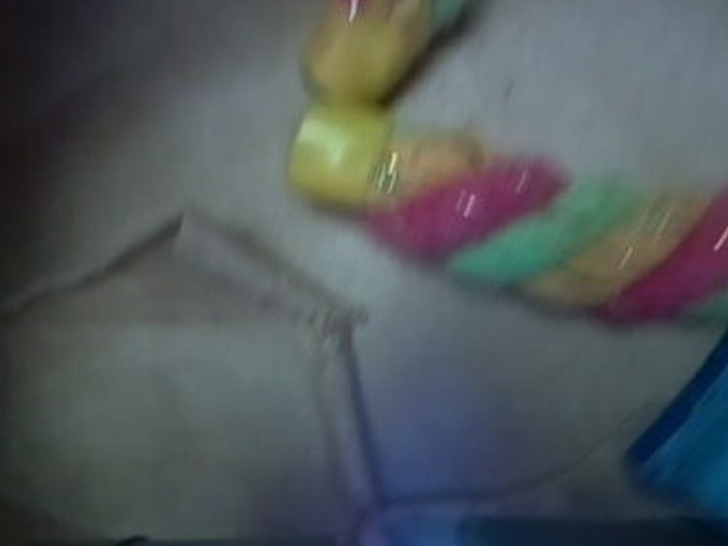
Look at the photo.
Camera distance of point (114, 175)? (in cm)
Depth: 9.7 centimeters.

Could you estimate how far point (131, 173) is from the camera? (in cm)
Somewhere near 9.7 centimeters.

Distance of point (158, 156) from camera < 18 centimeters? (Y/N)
Y.

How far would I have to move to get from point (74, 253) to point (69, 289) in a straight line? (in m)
Around 0.006 meters.

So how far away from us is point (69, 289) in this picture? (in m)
I'd say 0.098 meters.

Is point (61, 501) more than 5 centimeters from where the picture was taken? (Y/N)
Y.

